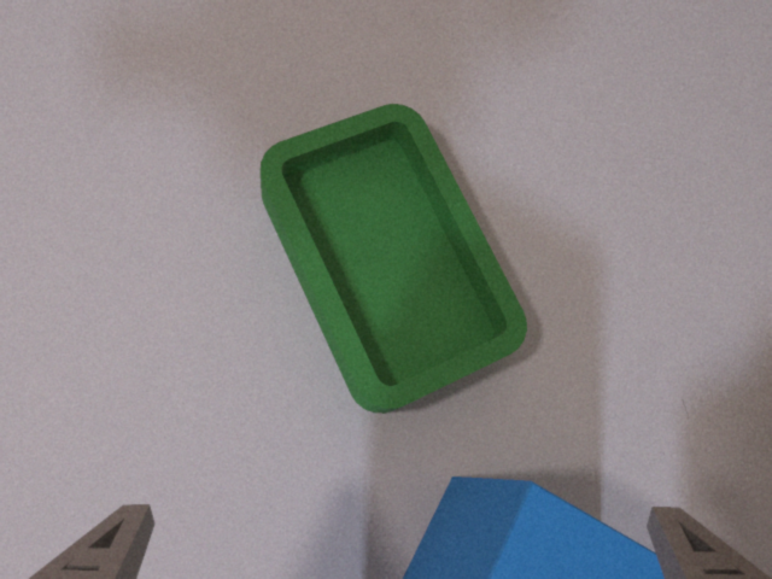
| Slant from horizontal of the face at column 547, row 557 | 0 degrees |
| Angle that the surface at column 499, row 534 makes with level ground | 89 degrees |
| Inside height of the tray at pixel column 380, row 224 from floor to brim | 1.3 cm |
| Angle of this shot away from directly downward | 18 degrees |
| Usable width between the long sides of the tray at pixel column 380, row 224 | 4.5 cm |
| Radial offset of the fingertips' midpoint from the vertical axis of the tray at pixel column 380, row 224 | 7.6 cm |
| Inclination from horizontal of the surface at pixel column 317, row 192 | 0 degrees |
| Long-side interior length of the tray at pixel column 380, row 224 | 7.8 cm |
